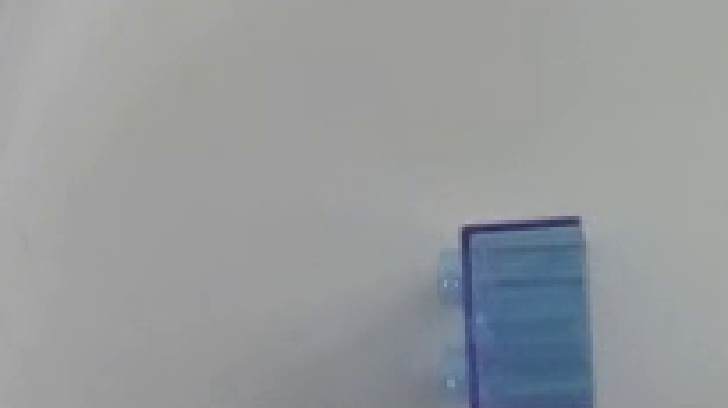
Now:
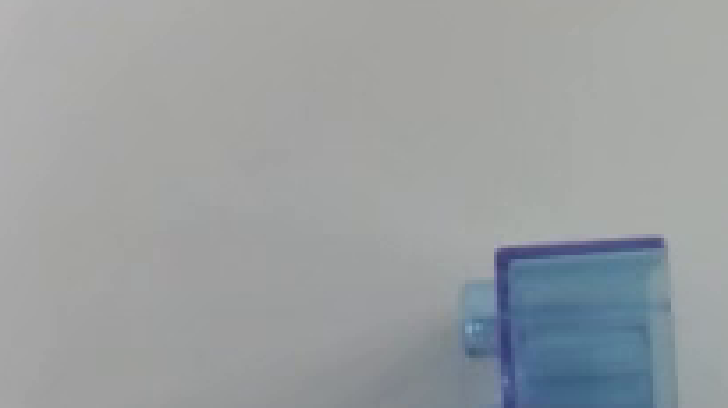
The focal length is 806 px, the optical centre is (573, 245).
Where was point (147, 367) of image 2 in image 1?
[226, 275]
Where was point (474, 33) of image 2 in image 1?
[522, 10]
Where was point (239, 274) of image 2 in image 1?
[314, 199]
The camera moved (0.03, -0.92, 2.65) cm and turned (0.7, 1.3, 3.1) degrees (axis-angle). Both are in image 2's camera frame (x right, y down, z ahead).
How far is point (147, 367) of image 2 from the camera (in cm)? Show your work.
Same point in image 1: (226, 275)
Lens distortion: too large to triangulate
Depth by eye ≈ 12.4 cm
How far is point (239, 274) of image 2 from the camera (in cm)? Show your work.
Same point in image 1: (314, 199)
Lens distortion: too large to triangulate
Depth by eye ≈ 12.5 cm
